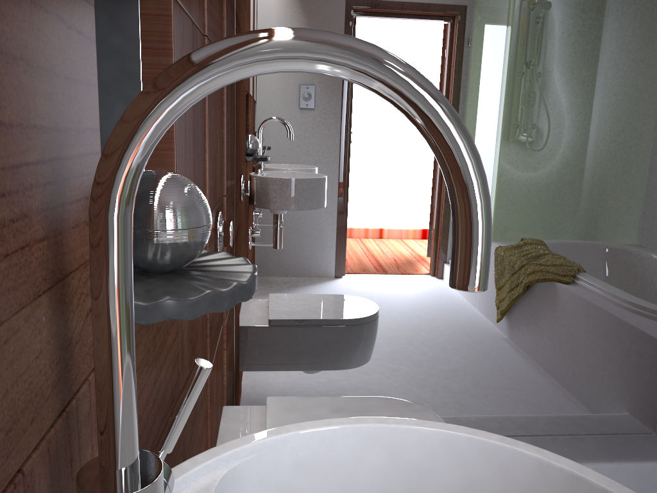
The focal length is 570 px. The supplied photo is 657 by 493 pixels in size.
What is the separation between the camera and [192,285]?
1.72 feet

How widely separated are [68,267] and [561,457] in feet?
1.31

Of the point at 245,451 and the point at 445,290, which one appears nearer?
the point at 245,451

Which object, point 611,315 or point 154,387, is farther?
point 611,315

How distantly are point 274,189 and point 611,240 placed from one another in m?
1.07

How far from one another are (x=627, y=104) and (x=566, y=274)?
54 centimetres

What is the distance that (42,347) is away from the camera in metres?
0.31

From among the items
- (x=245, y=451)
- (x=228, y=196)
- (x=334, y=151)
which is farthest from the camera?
(x=334, y=151)

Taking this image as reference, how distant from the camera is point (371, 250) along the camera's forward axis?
1.73 meters

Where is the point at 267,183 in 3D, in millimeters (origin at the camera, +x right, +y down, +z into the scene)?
(-179, -182, 1659)

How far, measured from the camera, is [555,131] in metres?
1.71

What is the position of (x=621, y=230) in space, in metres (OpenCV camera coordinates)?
(0.92, -0.05, 1.79)

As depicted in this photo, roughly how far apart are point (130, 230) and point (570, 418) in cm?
198

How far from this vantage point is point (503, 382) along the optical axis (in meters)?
1.87

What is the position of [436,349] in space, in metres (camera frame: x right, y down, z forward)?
(0.35, 0.33, 1.82)

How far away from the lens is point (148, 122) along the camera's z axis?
0.24m

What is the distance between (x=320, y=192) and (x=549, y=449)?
1.12 m

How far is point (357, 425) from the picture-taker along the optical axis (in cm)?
50

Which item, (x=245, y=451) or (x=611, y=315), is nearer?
(x=245, y=451)

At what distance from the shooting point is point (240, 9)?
5.10 ft

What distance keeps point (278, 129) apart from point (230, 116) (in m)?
0.21

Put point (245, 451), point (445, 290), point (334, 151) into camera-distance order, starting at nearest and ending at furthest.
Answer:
point (245, 451), point (334, 151), point (445, 290)

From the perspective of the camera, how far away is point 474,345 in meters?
1.83
